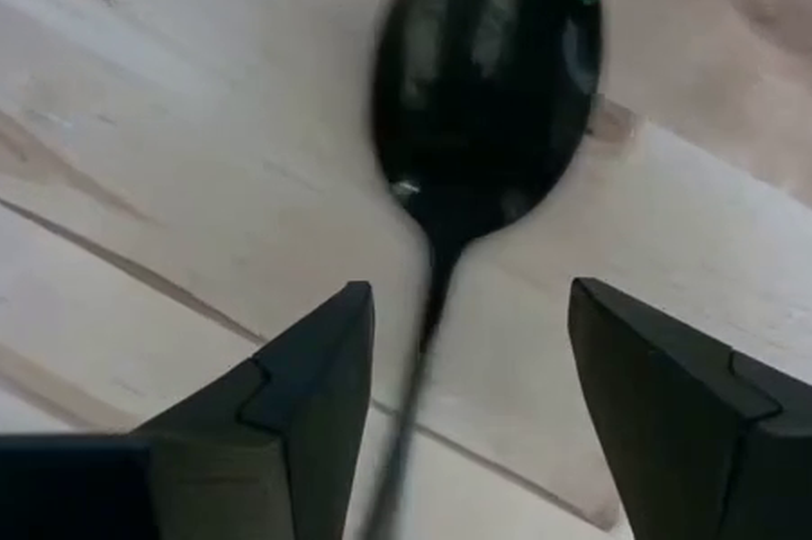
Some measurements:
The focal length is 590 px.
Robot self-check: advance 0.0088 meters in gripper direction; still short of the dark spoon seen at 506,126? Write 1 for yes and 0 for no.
1
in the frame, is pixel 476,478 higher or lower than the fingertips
lower
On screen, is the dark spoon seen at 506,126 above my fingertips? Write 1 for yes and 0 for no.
1
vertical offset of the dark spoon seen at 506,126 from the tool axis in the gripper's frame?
up 0.031 meters
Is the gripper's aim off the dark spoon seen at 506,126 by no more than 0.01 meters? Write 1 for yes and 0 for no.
0
